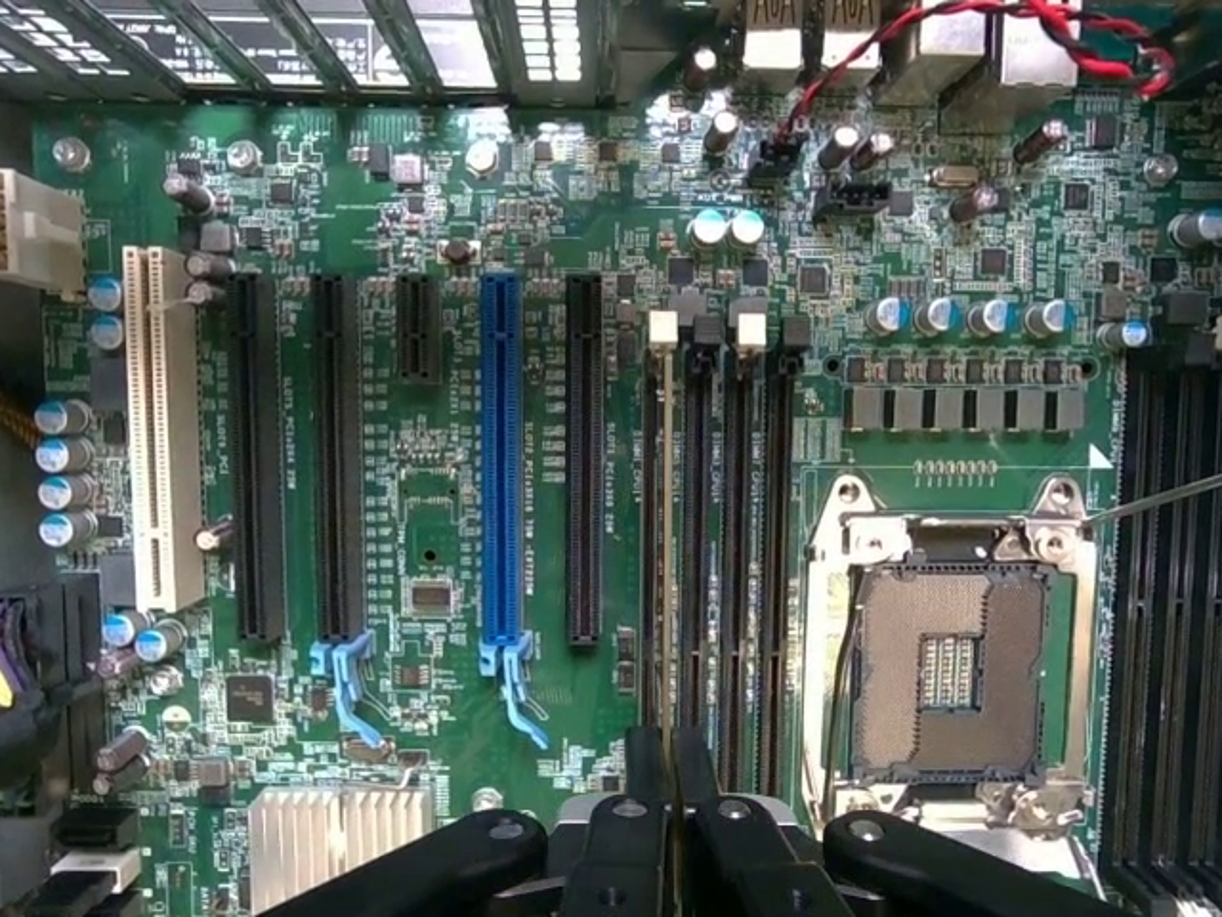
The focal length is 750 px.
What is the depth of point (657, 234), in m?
0.19
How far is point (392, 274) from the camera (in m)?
0.19
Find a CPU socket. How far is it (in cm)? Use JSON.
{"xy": [949, 667], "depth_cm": 19.8}
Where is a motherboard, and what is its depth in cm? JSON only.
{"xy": [440, 572], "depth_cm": 19.5}
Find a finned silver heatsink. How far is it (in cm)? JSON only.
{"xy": [337, 843], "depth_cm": 19.3}
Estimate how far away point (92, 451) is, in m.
0.19
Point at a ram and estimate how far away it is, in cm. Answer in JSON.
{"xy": [663, 556], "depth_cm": 19.3}
